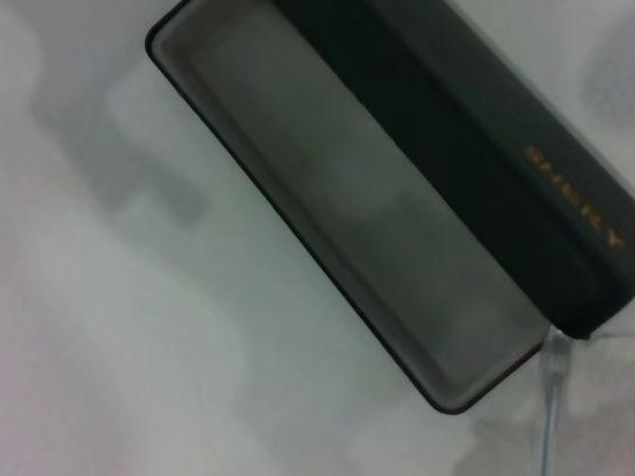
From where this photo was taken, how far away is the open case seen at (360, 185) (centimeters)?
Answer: 22.5 cm
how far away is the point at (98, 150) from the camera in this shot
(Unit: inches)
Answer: 9.7 in
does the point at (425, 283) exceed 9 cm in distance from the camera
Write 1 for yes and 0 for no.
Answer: 1
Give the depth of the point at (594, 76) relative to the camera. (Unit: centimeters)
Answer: 21.5 cm
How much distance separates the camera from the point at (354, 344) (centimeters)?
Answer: 21.8 cm
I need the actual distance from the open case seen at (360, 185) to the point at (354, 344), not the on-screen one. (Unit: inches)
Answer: 2.0 in
